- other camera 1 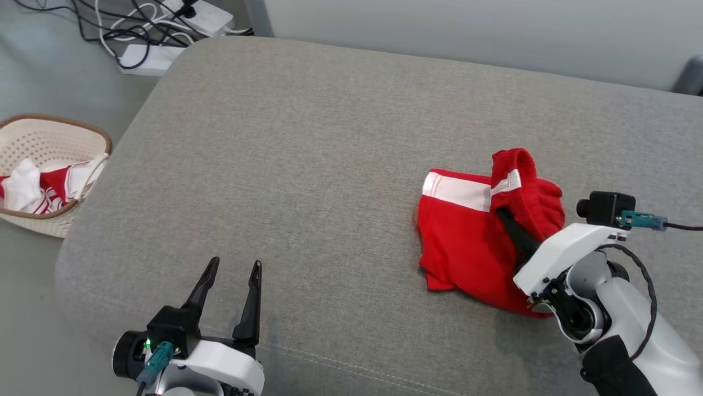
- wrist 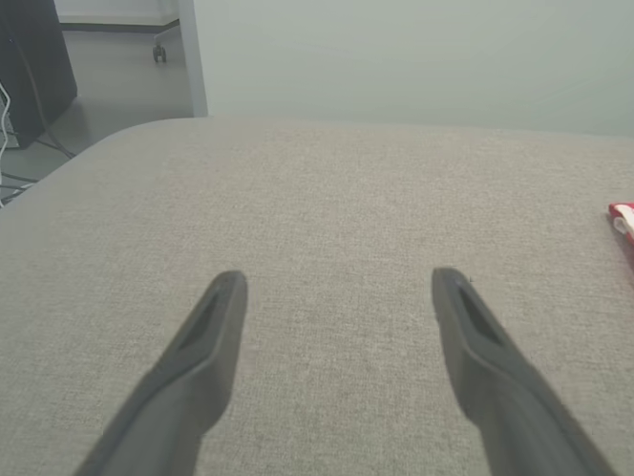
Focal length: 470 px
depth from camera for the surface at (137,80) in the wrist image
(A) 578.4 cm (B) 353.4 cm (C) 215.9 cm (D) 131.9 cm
(C)
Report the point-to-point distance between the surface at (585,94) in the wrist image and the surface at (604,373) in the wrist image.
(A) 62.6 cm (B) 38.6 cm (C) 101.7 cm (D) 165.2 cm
(A)
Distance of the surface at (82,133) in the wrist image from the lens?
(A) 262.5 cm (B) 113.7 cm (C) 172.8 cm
(C)
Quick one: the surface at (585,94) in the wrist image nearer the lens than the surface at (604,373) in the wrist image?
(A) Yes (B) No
(B)
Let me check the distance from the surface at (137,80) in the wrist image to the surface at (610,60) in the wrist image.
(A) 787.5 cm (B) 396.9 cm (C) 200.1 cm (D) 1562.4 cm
(C)
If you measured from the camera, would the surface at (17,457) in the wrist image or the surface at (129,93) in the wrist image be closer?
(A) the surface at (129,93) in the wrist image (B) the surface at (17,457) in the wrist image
(B)
